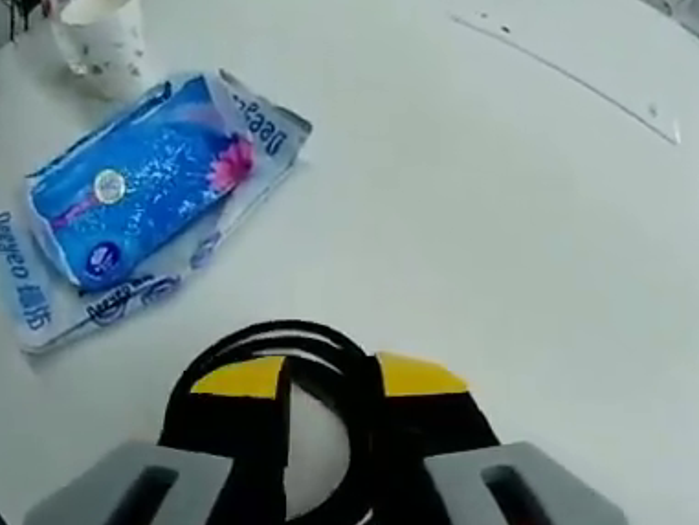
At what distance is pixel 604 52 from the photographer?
1.207 feet

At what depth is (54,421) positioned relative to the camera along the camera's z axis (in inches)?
5.88

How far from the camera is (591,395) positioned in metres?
0.182

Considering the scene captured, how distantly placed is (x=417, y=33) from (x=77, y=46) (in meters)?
0.310

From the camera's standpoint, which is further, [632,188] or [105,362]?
[632,188]

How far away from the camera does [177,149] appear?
207mm

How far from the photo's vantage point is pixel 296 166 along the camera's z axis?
0.240 m

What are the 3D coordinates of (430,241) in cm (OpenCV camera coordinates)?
(4.6, -1.1, 22.1)

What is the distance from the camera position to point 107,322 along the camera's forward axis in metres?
0.176

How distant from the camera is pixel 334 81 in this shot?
0.928ft

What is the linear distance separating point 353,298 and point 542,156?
7.20 inches

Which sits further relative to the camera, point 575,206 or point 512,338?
point 575,206

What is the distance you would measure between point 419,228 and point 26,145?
1.029 feet

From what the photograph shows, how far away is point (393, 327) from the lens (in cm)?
19.6

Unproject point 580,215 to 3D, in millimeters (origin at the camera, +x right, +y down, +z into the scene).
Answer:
(163, -25, 239)

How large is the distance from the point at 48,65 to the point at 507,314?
473 mm

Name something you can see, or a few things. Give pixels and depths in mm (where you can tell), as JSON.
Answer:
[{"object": "round white bench", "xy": [576, 232], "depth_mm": 233}, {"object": "black coiled cable", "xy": [298, 388]}]

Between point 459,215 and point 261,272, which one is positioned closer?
point 261,272
